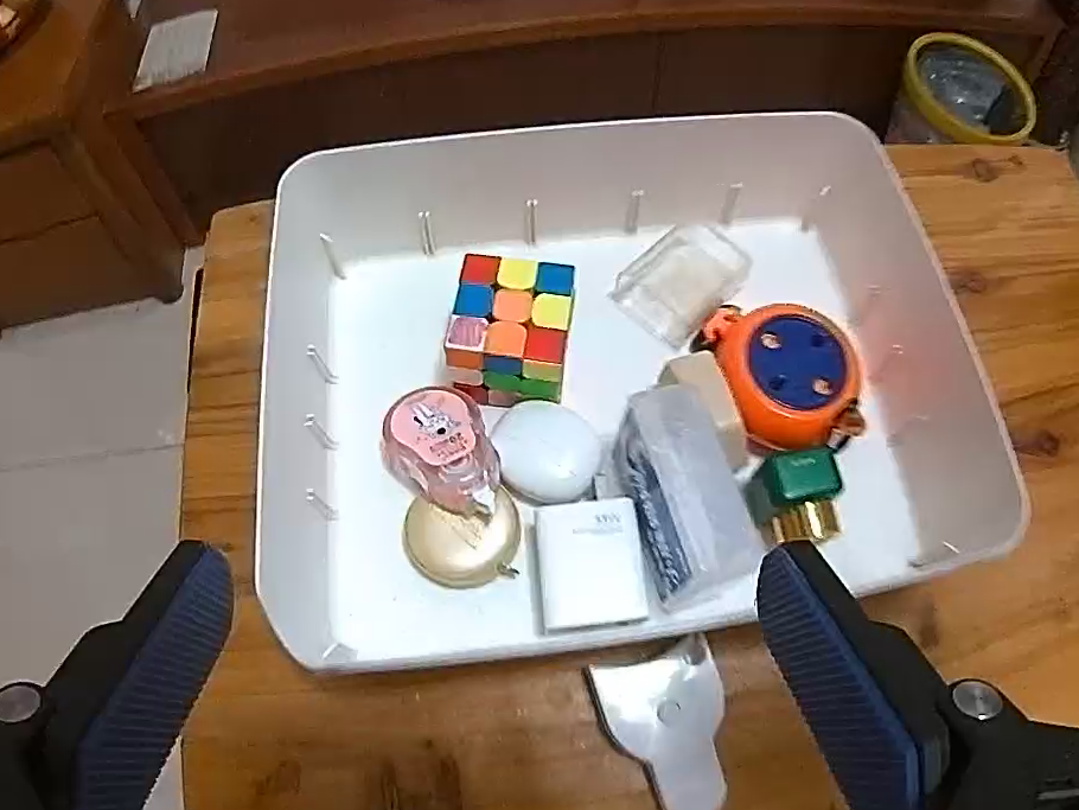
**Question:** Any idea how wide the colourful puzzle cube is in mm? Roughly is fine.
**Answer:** 54 millimeters

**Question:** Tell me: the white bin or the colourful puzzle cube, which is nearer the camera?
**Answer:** the colourful puzzle cube

